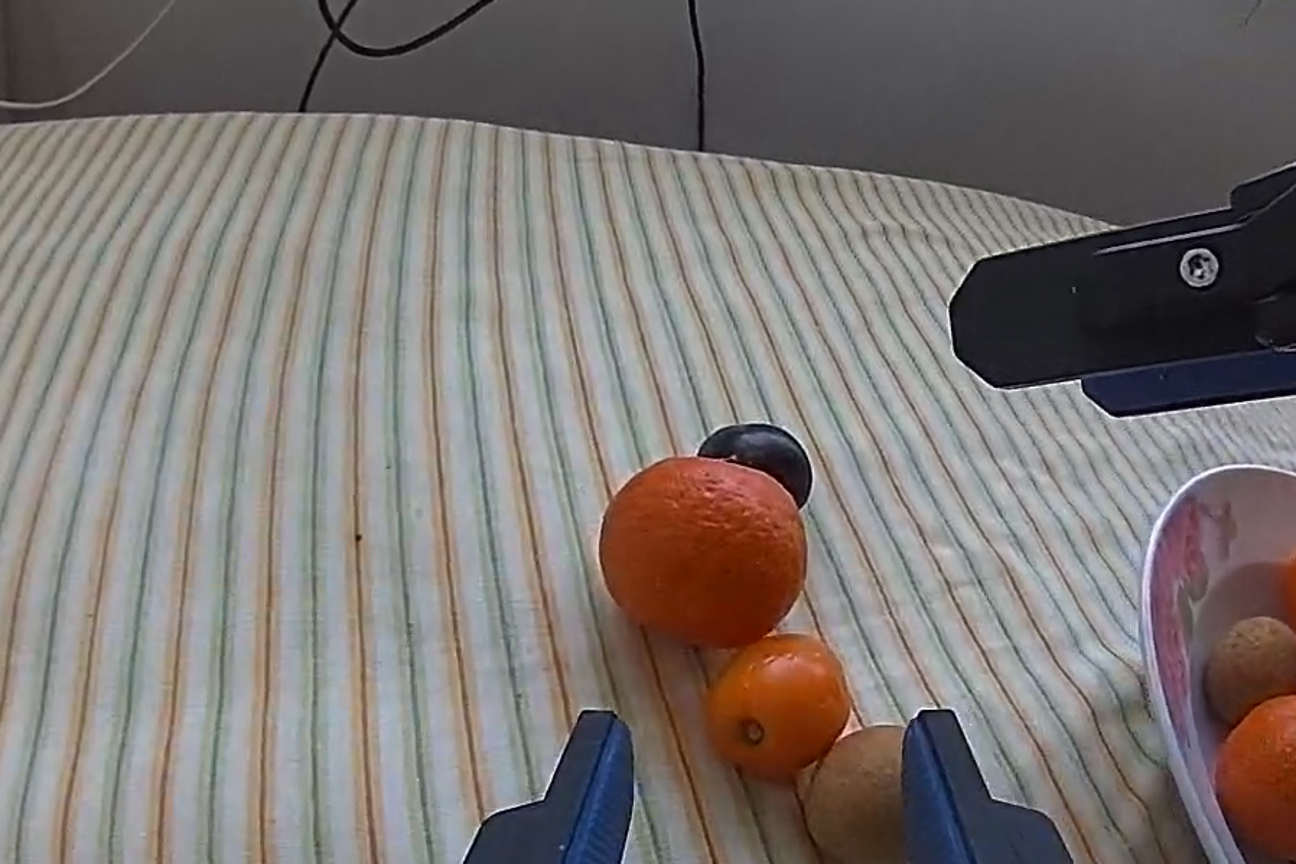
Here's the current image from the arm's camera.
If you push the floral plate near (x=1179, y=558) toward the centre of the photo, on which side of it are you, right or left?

right

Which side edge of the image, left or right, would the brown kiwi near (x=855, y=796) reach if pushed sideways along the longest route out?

left

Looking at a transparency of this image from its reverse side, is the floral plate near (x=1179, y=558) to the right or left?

left

